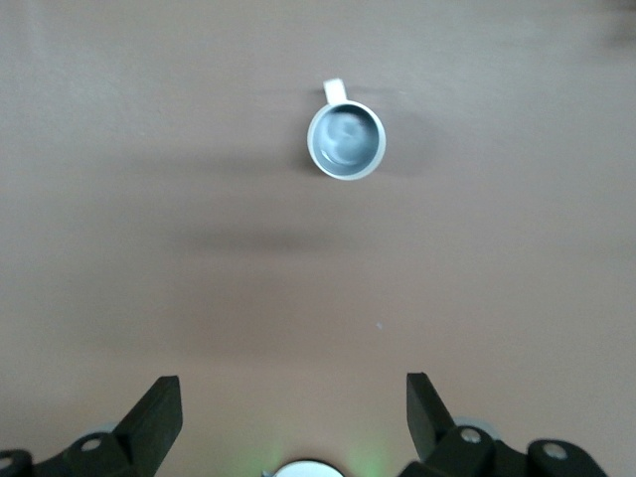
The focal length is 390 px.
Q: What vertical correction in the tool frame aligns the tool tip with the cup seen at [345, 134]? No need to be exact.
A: 6 in up
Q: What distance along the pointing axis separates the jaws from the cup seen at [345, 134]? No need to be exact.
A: 14 in
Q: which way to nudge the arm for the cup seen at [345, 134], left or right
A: Right
